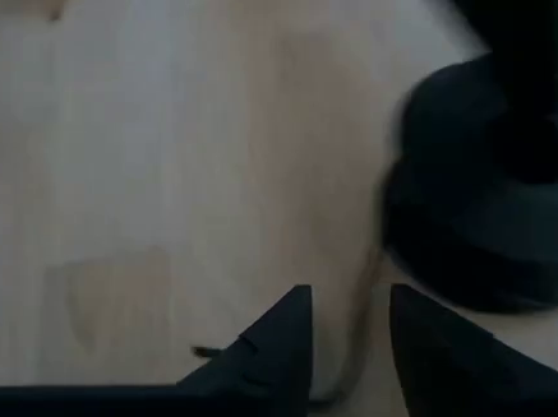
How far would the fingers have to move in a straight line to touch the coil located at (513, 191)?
around 48 mm
